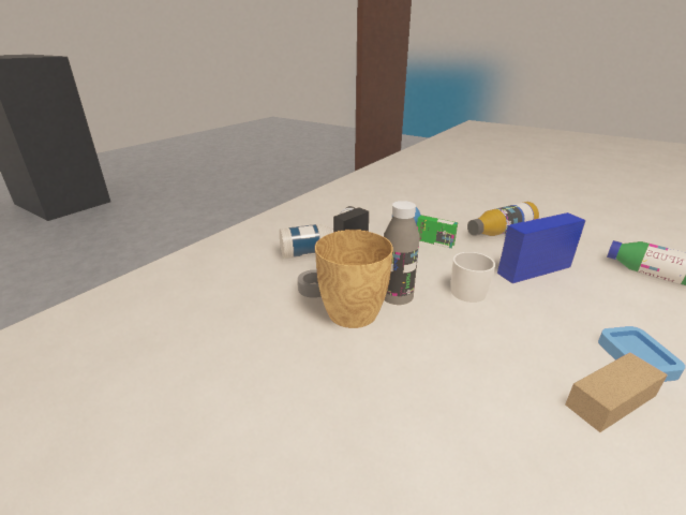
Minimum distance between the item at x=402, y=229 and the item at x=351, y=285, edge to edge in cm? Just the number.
0.6
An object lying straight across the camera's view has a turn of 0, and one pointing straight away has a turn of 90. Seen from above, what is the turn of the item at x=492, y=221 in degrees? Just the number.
27
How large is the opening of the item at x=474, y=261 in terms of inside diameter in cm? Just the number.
5.4
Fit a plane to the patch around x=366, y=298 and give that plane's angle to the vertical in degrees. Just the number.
7
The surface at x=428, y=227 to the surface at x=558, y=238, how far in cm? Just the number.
21.2
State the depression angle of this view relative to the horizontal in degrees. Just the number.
29
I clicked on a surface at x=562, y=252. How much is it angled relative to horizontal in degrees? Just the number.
90
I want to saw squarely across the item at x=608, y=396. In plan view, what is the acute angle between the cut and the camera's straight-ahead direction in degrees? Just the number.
28
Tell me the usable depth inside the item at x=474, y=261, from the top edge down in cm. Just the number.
5.1
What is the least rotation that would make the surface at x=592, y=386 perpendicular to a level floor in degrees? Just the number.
90
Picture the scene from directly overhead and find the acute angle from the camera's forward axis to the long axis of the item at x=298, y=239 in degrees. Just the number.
73
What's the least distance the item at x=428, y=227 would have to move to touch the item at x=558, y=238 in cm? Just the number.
10.1
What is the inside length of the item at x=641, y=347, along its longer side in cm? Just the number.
6.0
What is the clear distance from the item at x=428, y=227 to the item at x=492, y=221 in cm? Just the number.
4.2
